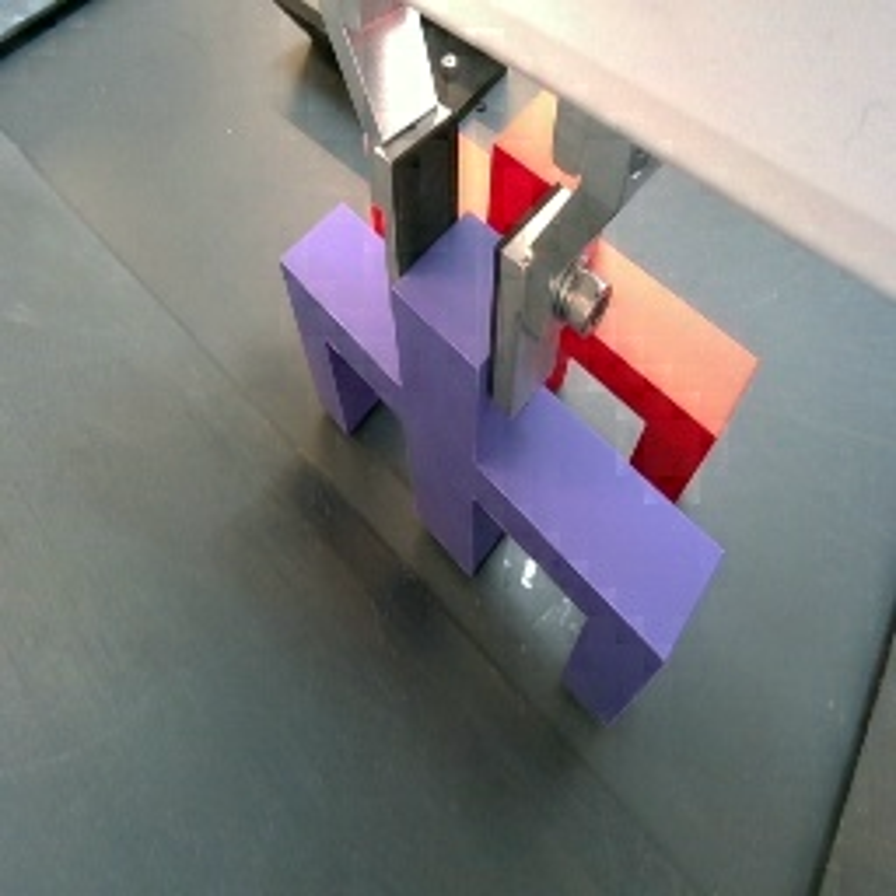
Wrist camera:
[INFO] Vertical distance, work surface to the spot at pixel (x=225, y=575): 0.0 in
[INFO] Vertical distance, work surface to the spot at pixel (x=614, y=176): 5.8 in
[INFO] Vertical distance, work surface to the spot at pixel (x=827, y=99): 7.1 in
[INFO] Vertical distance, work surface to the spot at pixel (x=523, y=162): 4.0 in
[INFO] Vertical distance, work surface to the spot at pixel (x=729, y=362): 2.7 in
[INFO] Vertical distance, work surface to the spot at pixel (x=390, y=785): 0.0 in
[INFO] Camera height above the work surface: 8.4 in
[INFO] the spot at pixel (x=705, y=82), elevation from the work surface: 7.0 in
